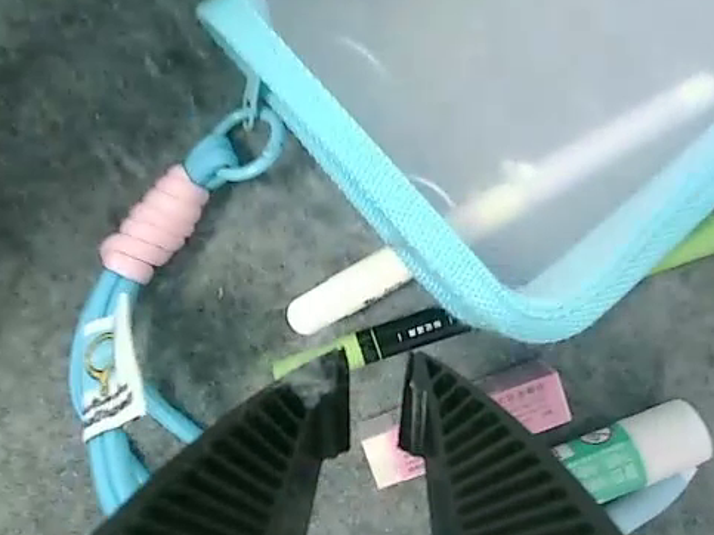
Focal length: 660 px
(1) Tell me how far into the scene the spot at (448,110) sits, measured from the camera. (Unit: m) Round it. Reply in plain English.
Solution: Relative to the camera, the spot at (448,110) sits at a depth of 0.19 m.
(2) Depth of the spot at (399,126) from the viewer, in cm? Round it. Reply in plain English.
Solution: The estimated depth of the spot at (399,126) from the camera is 19 cm.
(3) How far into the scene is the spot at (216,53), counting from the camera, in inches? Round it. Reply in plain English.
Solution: Seen from the camera, the spot at (216,53) lies at a depth of 7 in.
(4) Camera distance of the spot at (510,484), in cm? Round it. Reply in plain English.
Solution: The distance between the lens and the spot at (510,484) is 9 cm.
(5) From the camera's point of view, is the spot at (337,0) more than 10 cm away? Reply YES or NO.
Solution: YES
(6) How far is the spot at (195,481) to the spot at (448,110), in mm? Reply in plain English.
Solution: Straight-line distance, the spot at (195,481) to the spot at (448,110): 133 mm.
